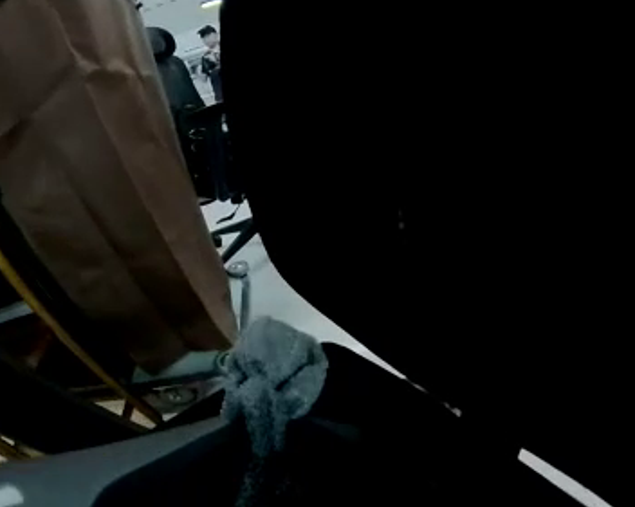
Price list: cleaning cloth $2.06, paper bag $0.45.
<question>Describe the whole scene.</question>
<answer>A large dark shape blocks most of the right side of the view, and a fuzzy grey cloth-like item sits near the bottom centre. On the left is a large creased brown paper surface, like a paper bag. Behind it are a black office chair, a pale floor and a person in a bright room.</answer>
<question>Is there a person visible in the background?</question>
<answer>Yes, a person can be seen in the background near the top of the photo.</answer>
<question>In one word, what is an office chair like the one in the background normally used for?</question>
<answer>Sitting</answer>
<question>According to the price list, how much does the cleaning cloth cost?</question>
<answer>It costs $2.06.</answer>
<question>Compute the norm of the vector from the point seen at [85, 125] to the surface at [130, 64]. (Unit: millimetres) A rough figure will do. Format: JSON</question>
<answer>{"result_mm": 166}</answer>
